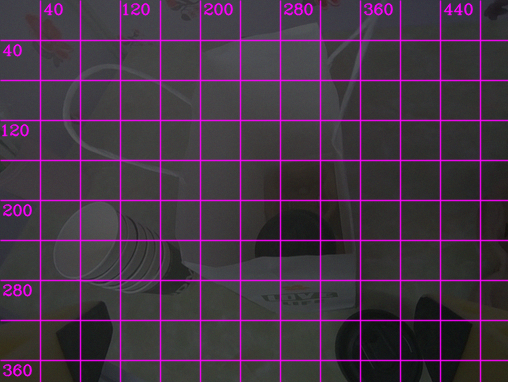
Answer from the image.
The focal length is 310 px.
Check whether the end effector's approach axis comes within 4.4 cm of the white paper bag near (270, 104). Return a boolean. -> true
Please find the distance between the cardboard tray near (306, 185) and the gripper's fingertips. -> 40.2 cm in a straight line.
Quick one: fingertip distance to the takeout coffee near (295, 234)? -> The gap is 24.1 cm.
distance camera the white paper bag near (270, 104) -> Around 36.1 cm.
